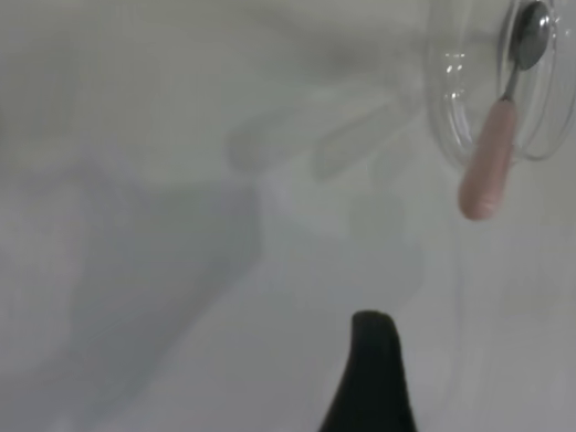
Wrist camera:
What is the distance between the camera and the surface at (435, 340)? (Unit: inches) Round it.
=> 11 in.
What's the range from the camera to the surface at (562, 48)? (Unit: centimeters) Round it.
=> 32 cm.
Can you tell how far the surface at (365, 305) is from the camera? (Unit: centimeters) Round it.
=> 24 cm.
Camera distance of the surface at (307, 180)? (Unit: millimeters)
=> 203 mm.
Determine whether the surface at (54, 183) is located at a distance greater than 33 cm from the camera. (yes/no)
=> No.
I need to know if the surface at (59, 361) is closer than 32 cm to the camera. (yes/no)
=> Yes.
